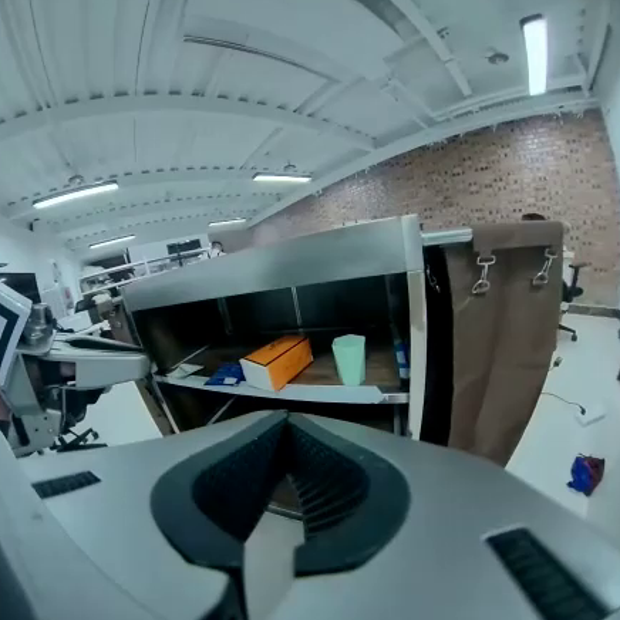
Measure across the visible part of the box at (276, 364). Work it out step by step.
Physical size ≈ 17.0 cm
Edges: (246, 381), (309, 348)
Size in the image = √((309 − 246)² + (381 − 348)²) = 71 px
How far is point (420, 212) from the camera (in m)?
2.915
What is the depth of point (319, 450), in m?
0.082
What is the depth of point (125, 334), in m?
0.623
